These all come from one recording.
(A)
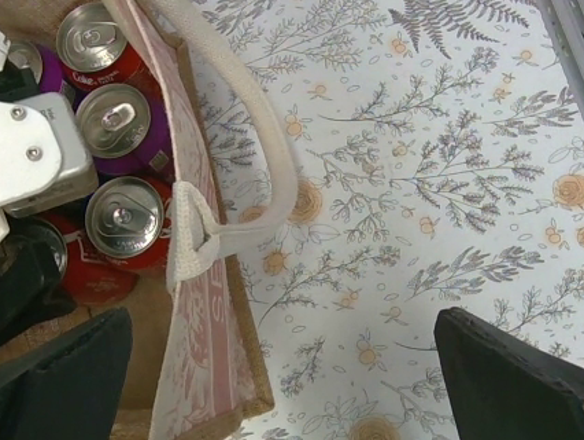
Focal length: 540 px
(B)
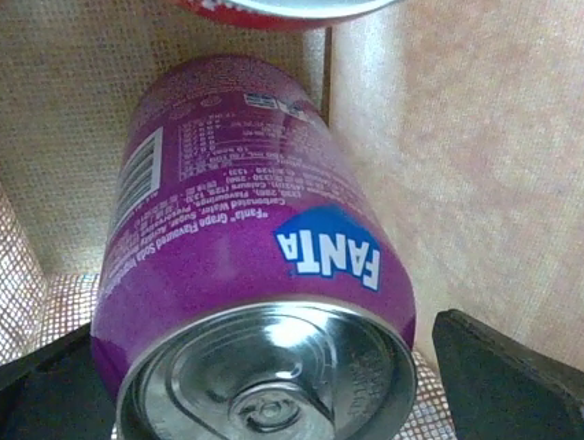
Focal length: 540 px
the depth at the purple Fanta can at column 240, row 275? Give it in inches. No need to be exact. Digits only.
4
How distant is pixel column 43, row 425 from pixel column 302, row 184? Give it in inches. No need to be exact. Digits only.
3
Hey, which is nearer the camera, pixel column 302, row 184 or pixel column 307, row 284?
pixel column 307, row 284
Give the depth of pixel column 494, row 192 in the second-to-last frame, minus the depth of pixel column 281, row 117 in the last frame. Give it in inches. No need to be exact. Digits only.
11
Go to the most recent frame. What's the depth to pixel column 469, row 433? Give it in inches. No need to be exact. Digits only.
5
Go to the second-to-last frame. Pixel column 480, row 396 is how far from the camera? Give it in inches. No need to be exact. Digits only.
5
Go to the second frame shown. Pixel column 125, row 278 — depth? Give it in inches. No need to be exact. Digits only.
4
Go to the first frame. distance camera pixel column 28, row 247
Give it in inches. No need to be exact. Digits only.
10
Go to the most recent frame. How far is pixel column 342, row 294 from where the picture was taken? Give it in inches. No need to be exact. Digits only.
4
